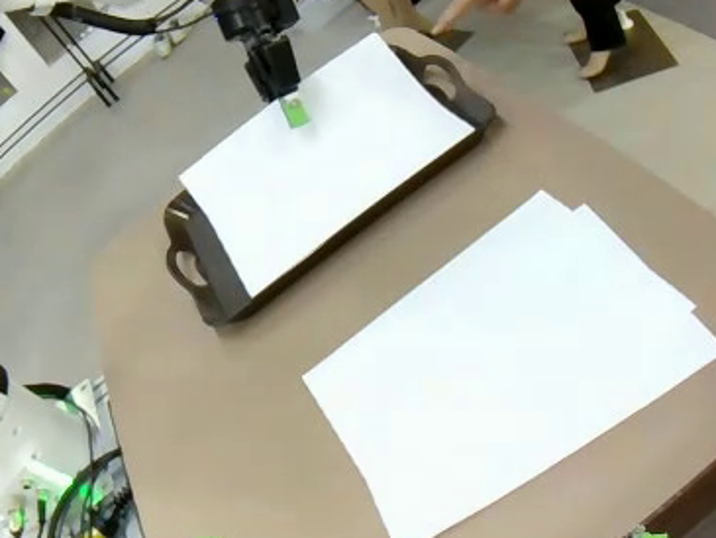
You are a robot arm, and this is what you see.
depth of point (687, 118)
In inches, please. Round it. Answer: 72
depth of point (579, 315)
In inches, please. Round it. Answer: 22
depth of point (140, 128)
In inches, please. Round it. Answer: 145
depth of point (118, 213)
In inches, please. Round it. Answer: 126
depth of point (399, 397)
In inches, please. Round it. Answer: 24
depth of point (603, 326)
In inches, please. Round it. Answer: 22
